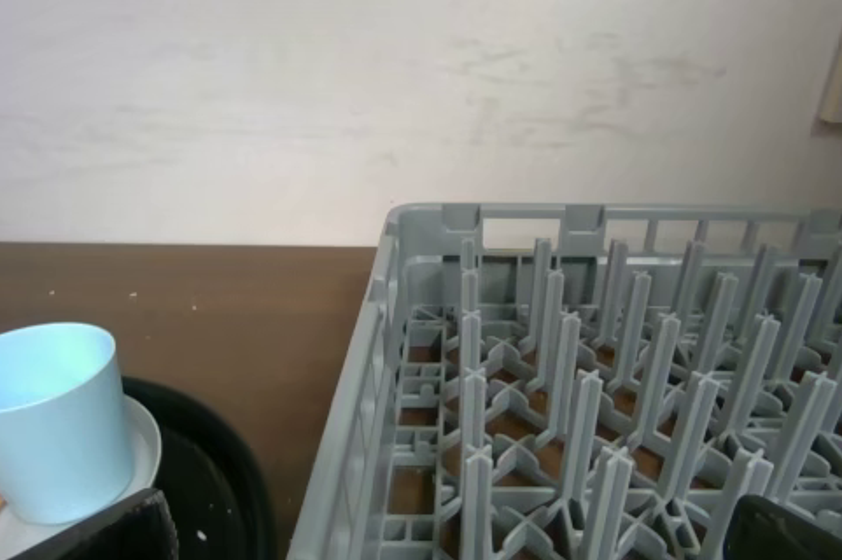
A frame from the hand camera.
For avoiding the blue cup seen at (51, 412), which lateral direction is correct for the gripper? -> right
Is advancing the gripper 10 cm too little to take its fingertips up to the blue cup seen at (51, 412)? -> yes
